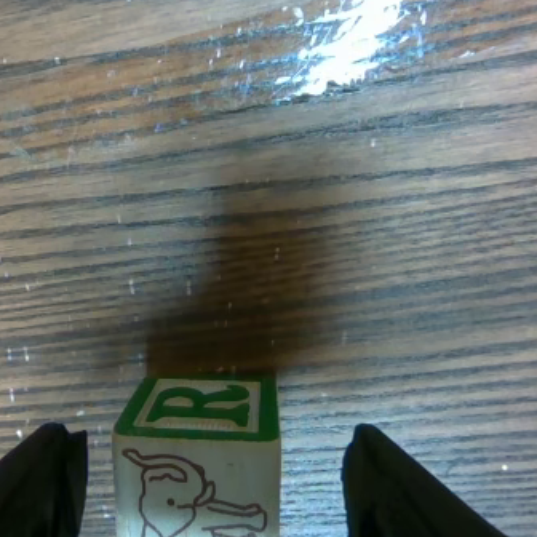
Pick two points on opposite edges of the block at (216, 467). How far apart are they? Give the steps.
True size ≈ 2.8 cm
Edge pixels: (114, 467), (280, 467)
Size in the image = 280 - 114 = 166 px
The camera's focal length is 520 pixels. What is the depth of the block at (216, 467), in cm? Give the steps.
Distance from the camera = focal length × true size / size in the image = 520 × 2.8 / 166 = 8.8 cm
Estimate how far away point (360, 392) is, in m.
0.114
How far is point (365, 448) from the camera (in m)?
0.085
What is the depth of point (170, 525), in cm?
9.0
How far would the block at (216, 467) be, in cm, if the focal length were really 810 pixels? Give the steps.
Distance from the camera = focal length × true size / size in the image = 810 × 2.8 / 166 = 13.7 cm
